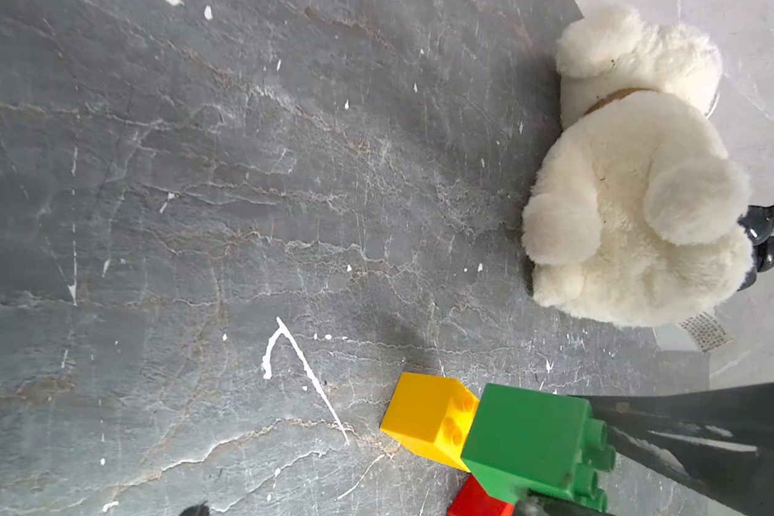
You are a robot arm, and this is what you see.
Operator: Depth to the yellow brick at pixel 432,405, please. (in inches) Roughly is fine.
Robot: Approximately 8 in.
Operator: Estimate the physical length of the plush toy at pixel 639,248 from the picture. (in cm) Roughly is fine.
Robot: Approximately 22 cm.
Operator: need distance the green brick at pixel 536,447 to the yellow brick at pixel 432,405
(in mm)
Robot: Approximately 64 mm.
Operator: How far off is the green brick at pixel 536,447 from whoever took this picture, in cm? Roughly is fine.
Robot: Approximately 15 cm.
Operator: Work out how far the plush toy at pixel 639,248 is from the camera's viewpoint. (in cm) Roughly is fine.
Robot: Approximately 28 cm.
